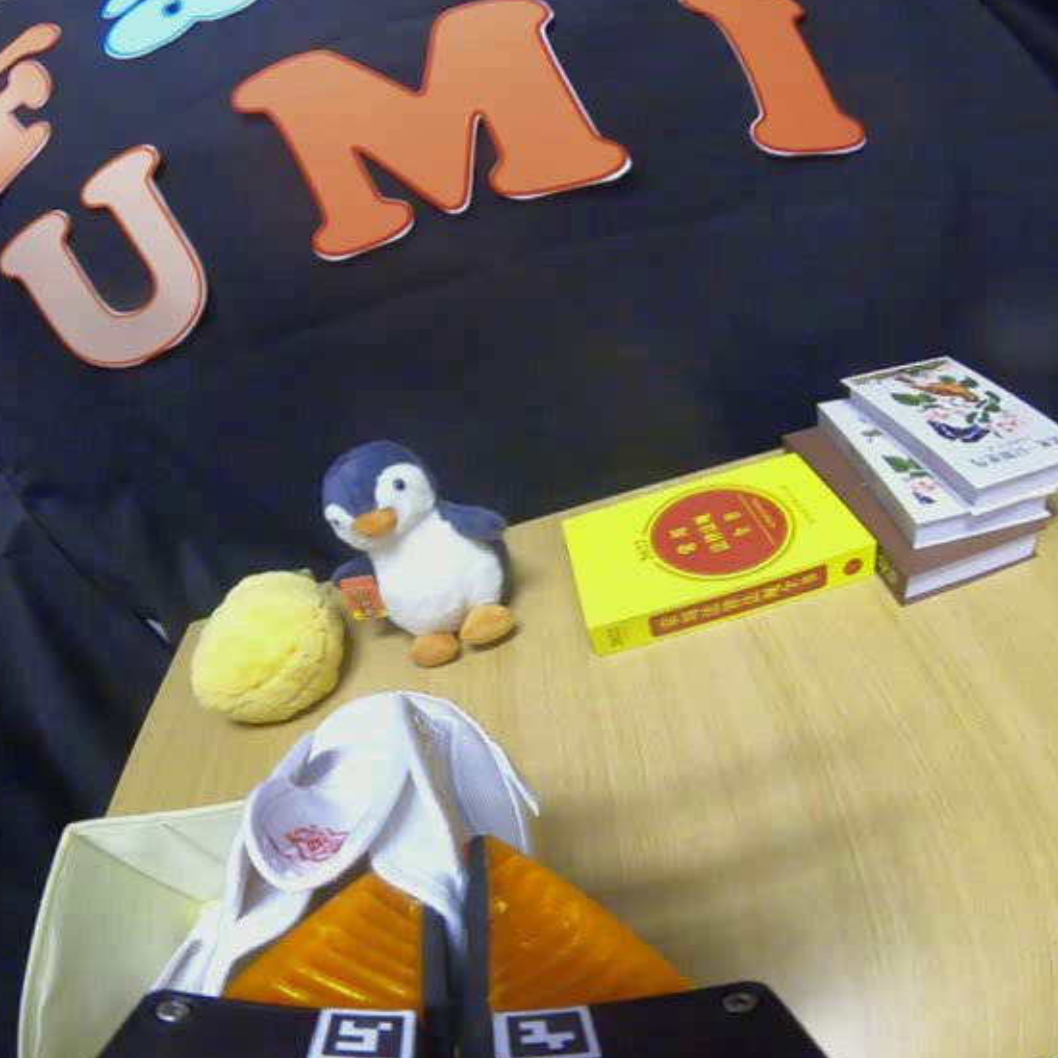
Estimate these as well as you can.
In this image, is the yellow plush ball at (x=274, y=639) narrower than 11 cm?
no
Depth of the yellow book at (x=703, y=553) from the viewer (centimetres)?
51.0 cm
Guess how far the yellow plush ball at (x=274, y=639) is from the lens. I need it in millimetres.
549 mm
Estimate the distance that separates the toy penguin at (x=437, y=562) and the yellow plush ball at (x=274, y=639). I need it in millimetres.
167 mm
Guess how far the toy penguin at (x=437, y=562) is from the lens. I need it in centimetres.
55.0 cm
